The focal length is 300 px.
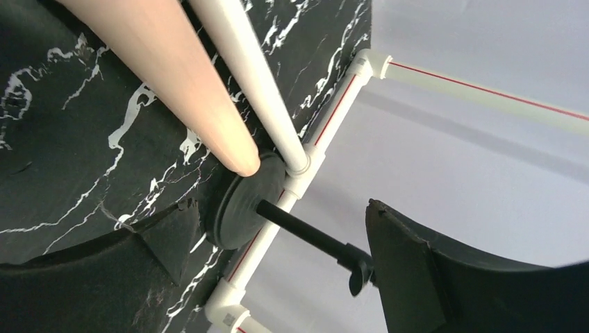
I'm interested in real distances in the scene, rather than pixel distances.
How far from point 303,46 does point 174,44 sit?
194 millimetres

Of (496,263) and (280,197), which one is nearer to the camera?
(496,263)

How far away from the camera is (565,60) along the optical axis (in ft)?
1.203

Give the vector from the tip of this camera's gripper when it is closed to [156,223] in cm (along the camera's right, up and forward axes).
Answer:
(-4.1, -0.1, -4.3)

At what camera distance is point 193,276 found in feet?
0.992

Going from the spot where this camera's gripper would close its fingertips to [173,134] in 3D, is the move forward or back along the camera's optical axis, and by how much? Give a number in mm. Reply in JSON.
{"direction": "forward", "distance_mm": 48}

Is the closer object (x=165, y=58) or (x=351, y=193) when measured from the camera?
(x=165, y=58)

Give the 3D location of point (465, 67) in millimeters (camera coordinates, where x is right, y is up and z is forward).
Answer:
(253, 152, 445)

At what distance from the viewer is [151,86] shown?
140 mm

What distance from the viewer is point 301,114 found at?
358mm

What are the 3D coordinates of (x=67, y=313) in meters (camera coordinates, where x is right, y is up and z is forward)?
(-0.049, -0.031, 0.064)

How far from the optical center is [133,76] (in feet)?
0.509

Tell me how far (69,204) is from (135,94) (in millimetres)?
67

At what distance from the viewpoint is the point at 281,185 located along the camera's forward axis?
0.344 meters

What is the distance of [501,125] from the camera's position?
1.527 ft

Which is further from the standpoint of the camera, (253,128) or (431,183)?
(431,183)

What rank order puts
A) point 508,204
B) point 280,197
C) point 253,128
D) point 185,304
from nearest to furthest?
point 253,128, point 185,304, point 280,197, point 508,204

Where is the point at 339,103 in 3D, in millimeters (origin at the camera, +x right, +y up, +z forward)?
(60, 89, 402)

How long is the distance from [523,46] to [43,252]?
515 mm

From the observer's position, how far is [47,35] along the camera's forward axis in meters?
0.117

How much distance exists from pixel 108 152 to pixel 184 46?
0.076 metres

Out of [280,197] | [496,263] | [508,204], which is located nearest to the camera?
[496,263]

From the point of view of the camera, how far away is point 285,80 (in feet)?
0.954

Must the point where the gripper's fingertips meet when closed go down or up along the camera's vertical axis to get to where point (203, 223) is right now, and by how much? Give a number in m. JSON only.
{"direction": "down", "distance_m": 0.031}

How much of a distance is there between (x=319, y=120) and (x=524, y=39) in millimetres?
270

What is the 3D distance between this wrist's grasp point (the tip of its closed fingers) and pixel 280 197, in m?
0.224

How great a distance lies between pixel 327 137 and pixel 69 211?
293 millimetres
